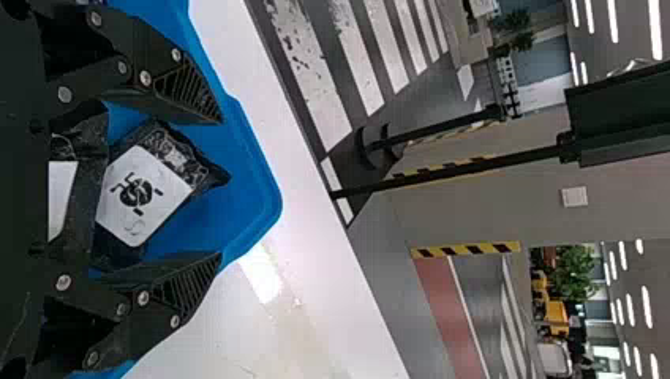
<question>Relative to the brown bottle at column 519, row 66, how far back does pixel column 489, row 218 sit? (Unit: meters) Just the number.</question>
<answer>can't see any brown bottle</answer>
<question>Estimate how far from the lens the black packet at column 146, row 193 is. (Unit: meters) Just the number.</question>
<answer>0.27</answer>
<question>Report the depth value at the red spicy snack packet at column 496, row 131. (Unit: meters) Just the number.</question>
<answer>not visible</answer>
